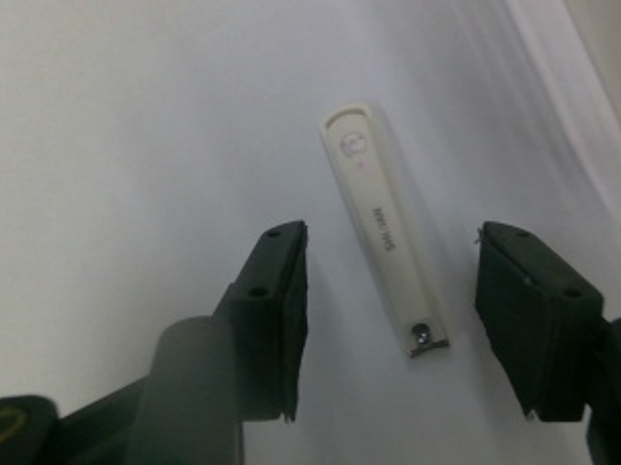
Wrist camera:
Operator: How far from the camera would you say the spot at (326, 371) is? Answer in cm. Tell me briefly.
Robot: It's about 13.0 cm away.
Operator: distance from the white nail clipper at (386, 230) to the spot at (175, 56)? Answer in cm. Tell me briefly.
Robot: Just about 8.5 cm.
